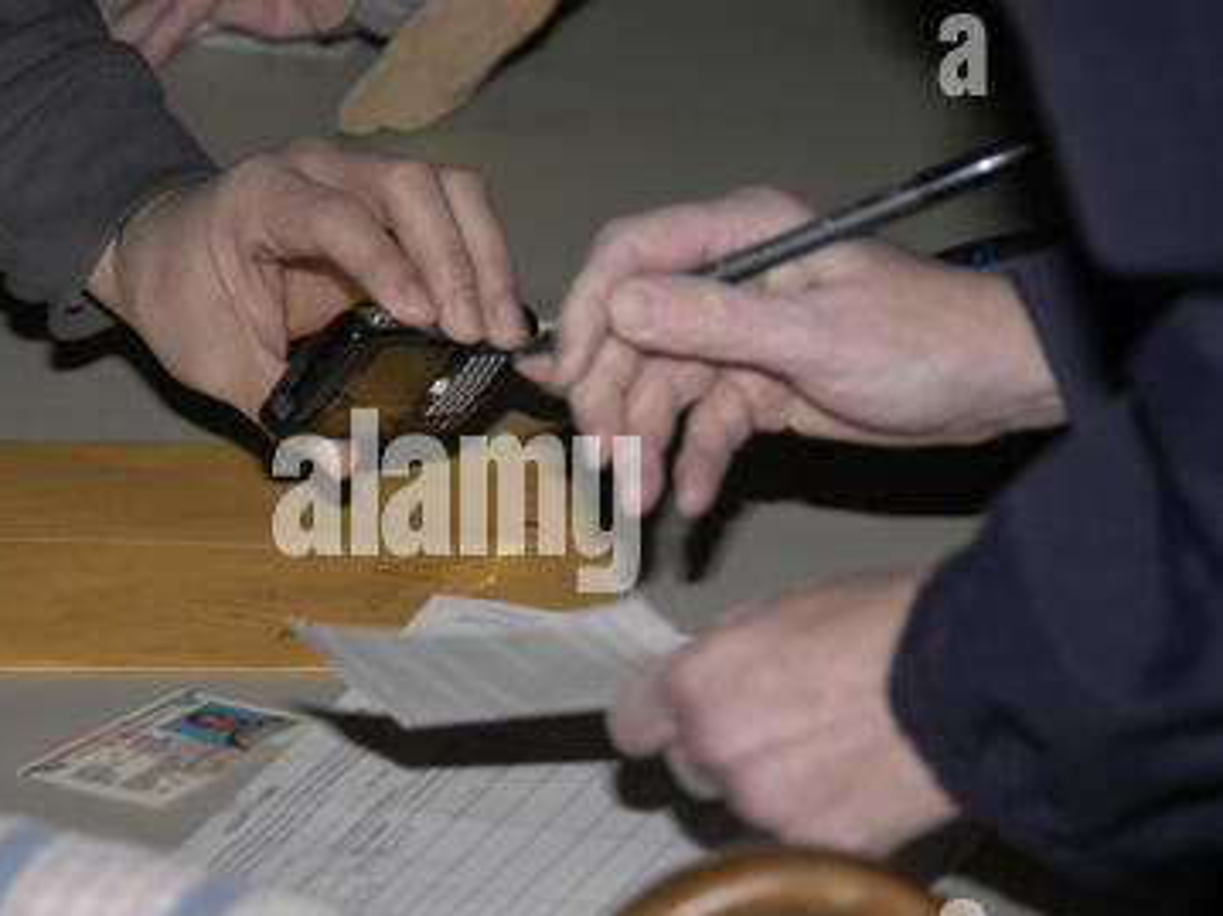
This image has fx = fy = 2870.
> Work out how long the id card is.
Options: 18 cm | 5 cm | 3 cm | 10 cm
10 cm
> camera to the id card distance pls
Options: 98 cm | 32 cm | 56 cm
98 cm
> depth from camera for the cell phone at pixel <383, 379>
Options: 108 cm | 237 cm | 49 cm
108 cm
